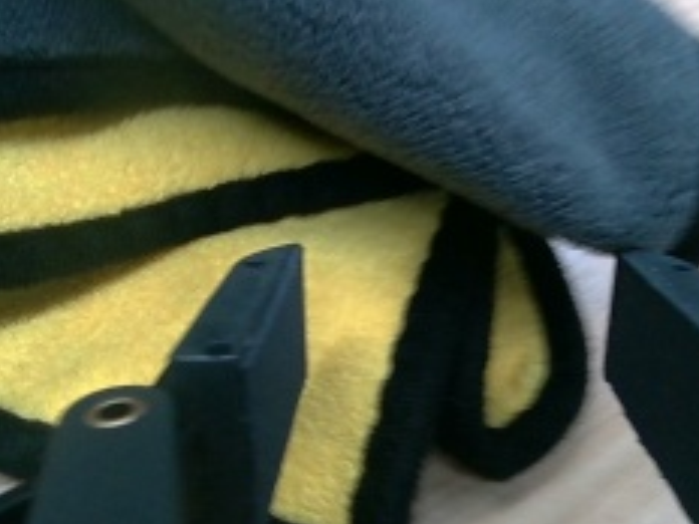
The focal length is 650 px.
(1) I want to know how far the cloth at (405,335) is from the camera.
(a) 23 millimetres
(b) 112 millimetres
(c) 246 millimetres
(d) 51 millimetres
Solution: (b) 112 millimetres
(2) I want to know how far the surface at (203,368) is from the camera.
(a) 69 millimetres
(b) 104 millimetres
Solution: (a) 69 millimetres
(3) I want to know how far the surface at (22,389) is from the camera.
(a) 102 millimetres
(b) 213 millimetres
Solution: (a) 102 millimetres
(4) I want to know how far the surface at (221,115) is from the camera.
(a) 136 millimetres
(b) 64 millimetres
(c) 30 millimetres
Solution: (a) 136 millimetres
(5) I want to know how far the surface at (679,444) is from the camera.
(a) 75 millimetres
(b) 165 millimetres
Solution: (a) 75 millimetres
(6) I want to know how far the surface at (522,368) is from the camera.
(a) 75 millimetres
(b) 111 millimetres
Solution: (b) 111 millimetres
